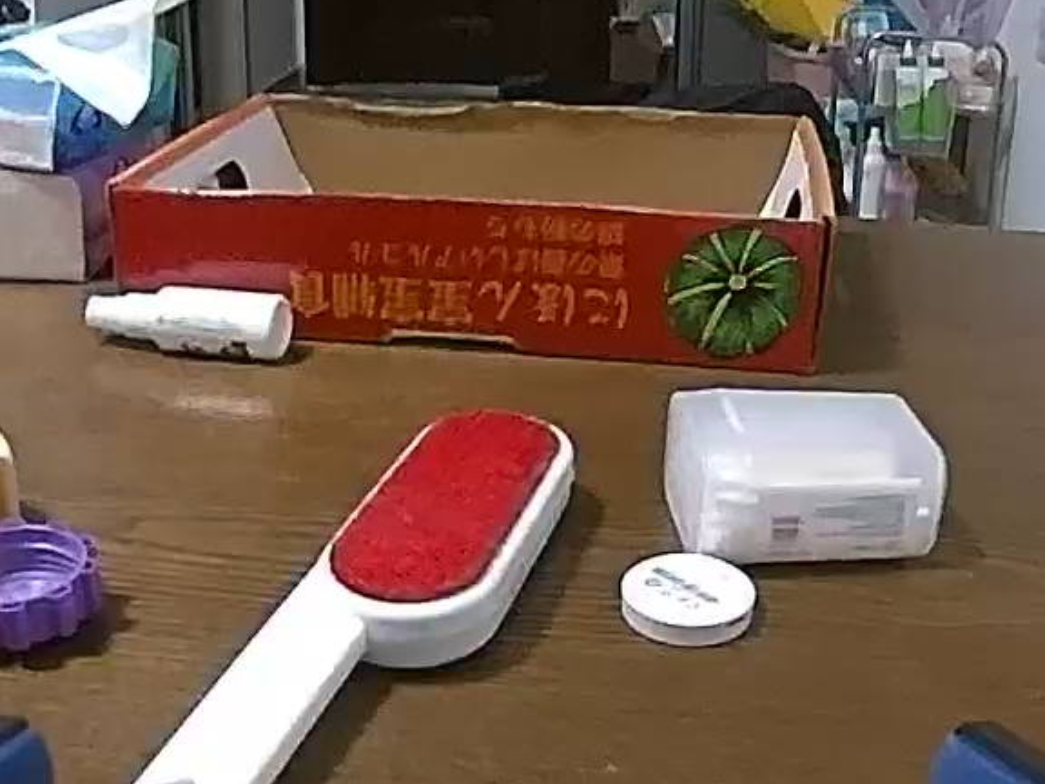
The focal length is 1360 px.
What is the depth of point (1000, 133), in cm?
211.5
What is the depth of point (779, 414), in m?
0.445
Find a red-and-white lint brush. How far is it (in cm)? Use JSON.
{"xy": [351, 621], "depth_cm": 37.0}
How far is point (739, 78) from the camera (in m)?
3.171
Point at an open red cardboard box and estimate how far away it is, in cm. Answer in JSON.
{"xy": [478, 294], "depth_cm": 59.4}
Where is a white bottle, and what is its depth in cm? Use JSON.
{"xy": [193, 322], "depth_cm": 59.0}
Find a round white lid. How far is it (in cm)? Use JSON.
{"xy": [686, 597], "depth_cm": 40.2}
